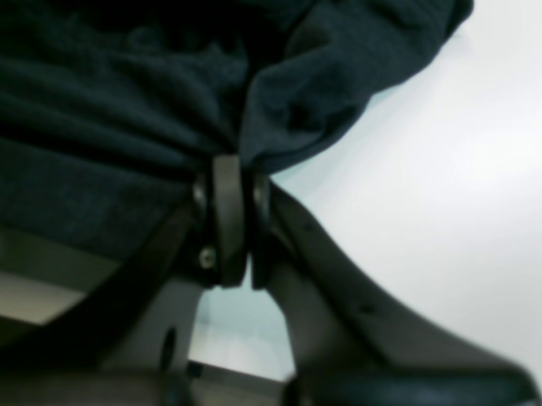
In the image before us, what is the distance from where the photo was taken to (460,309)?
0.165 metres

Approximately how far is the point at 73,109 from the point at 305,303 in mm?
122

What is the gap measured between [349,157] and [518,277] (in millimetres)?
106

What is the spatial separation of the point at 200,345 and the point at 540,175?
0.621 ft

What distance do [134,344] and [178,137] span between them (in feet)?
0.304

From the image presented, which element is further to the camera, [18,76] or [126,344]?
[18,76]

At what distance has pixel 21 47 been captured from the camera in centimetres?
12.5

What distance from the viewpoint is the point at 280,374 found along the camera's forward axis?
0.158 m

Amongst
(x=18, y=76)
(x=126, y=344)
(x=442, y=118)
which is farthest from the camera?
(x=442, y=118)

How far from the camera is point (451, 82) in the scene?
15.8 cm

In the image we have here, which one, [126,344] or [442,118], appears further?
[442,118]

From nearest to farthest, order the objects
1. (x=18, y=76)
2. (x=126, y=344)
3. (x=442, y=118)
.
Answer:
(x=126, y=344), (x=18, y=76), (x=442, y=118)

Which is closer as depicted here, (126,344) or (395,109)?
(126,344)

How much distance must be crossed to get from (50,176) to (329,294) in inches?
4.86

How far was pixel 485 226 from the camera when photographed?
164 mm

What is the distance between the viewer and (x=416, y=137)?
15.8 cm

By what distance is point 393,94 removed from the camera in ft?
0.514

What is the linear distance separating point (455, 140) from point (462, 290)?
75 millimetres

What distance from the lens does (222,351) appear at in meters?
0.153

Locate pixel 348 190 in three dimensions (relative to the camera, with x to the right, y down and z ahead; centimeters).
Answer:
(3.7, -0.6, 15.6)

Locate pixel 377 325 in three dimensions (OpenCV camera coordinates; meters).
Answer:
(0.018, 0.021, 0.055)

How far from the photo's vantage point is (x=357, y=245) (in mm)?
158

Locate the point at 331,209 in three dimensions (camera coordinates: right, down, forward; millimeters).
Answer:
(29, 3, 156)
